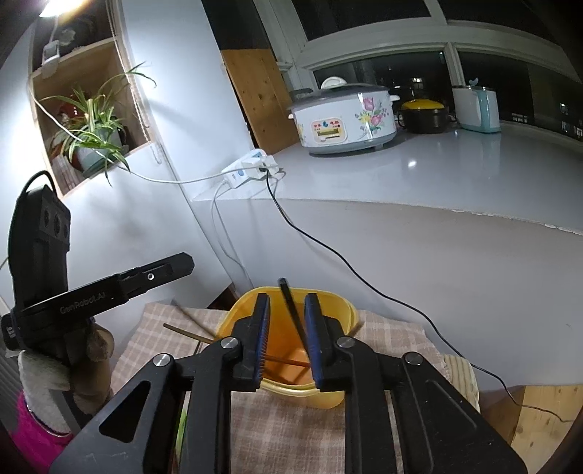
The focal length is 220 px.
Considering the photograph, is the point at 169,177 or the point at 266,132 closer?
the point at 169,177

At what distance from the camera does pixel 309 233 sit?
0.370 m

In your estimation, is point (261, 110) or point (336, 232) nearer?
point (336, 232)

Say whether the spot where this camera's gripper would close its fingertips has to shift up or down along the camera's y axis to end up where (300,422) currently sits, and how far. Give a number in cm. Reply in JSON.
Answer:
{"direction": "down", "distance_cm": 20.2}

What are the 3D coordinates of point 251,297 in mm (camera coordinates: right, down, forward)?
(-44, 67, 265)

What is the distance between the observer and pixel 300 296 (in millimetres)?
254

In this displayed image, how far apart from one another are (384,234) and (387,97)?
1.157 ft

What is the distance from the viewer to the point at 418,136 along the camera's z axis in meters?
0.494

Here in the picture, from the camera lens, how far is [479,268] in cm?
20.9

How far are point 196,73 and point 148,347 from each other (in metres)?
0.758

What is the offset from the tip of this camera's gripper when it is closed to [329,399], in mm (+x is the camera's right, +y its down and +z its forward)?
(45, 137, 71)

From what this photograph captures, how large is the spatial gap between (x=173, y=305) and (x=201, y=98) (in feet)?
2.030

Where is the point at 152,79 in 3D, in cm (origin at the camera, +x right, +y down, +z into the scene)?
(-34.9, -41.9, 38.4)

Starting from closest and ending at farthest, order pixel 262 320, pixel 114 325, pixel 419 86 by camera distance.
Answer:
pixel 262 320
pixel 114 325
pixel 419 86

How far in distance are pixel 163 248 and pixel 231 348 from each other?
56.7 centimetres

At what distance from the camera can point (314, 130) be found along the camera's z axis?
458 mm

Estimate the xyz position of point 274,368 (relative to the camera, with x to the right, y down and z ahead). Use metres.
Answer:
(-0.019, 0.192, 0.301)

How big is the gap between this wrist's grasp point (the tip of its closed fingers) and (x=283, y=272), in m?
0.380

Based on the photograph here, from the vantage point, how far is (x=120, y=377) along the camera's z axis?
1.093ft

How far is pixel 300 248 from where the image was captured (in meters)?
0.418

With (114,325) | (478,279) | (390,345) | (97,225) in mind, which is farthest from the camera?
(114,325)

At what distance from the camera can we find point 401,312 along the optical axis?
1.112 ft

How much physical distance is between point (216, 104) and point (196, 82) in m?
0.103

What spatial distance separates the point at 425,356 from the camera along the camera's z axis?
24.4 cm

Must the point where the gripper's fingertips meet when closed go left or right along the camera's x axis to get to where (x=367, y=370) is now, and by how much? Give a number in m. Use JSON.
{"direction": "right", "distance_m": 0.025}

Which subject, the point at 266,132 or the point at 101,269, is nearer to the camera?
the point at 101,269

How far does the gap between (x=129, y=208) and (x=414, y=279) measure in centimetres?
61.8
